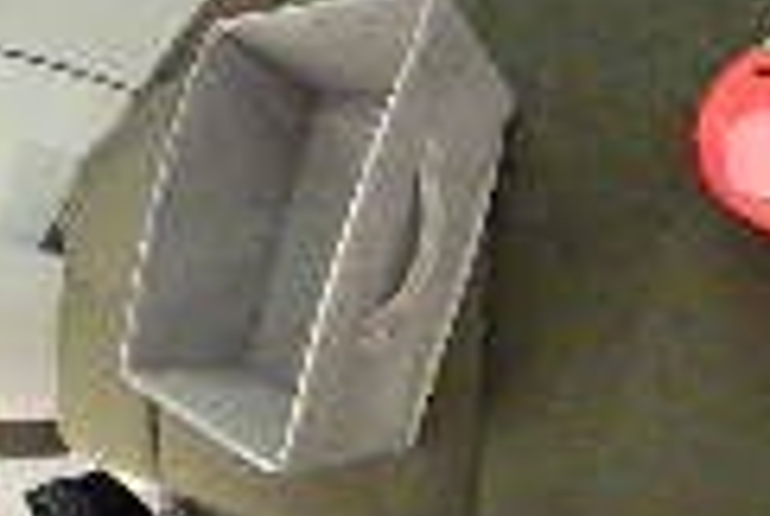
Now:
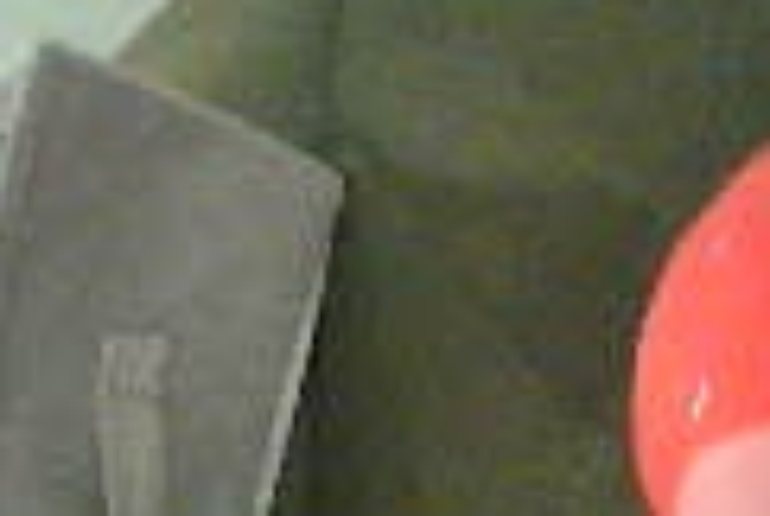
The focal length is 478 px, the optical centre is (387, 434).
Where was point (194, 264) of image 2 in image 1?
[458, 115]
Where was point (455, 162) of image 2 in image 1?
[581, 87]
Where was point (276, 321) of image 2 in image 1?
[478, 167]
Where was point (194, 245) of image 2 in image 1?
[460, 105]
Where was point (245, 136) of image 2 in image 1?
[481, 58]
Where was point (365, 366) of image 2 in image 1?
[534, 194]
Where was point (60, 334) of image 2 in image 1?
[414, 123]
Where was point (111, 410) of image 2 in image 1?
[420, 177]
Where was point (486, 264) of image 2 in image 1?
[604, 134]
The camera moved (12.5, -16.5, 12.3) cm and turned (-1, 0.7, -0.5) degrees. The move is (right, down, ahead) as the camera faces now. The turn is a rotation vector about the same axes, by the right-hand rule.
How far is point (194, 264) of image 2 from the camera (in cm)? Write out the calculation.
Match in image 1: (458, 115)
Lens distortion: too large to triangulate
Depth by eye: about 17.3 cm
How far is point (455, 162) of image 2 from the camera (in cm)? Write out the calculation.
Match in image 1: (581, 87)
Lens distortion: too large to triangulate
Depth by eye: about 18.7 cm
